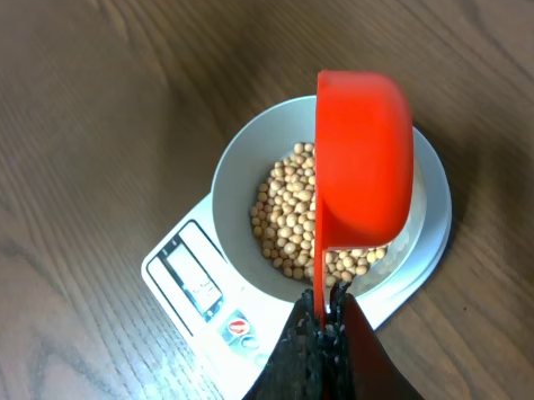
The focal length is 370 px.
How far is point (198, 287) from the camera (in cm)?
26.7
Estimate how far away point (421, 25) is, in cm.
31.4
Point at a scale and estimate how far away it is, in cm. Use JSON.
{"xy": [227, 317], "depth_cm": 25.8}
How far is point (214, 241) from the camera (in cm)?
26.9
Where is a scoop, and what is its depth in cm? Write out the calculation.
Position in the image: (365, 142)
Opposite edges: (315, 198), (410, 198)
Size in pixels = 410 − 315 = 95 px
True size ≈ 2.6 cm
Depth = focal length × true size ÷ size in pixels = 370 × 2.6 ÷ 95 = 10.1 cm
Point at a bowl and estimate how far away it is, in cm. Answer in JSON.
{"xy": [279, 129], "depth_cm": 23.1}
